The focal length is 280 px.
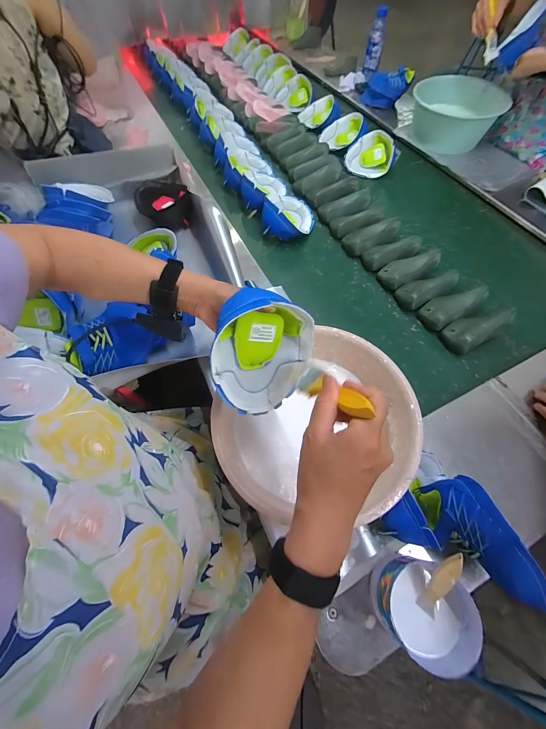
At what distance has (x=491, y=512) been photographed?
0.352 m

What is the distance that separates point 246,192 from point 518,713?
6.143 feet

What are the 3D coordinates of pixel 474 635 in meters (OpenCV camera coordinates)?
(0.249, 0.335, 0.341)

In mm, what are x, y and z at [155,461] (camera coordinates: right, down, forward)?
(-122, 101, 287)

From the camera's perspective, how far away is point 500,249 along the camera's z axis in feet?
2.592

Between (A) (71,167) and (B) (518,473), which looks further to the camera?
(A) (71,167)

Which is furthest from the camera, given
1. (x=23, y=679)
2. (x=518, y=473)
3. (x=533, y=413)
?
(x=533, y=413)

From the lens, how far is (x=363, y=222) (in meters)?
0.801

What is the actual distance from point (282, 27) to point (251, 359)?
7.194 ft

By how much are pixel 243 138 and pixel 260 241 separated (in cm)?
52.3

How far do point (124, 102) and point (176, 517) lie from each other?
5.363ft

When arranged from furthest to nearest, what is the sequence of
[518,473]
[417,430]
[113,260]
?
[518,473]
[417,430]
[113,260]

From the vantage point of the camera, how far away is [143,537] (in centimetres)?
22.1

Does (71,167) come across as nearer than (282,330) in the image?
No

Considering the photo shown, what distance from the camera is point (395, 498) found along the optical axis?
365 mm

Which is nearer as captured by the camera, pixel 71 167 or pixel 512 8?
pixel 71 167

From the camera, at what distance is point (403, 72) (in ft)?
3.597

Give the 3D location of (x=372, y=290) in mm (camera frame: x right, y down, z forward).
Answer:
(269, -199, 743)

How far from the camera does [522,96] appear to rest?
939 mm

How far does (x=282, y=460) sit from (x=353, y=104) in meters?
1.540

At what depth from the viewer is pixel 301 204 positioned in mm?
849

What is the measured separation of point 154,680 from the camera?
1.068ft

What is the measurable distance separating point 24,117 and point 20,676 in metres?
1.095
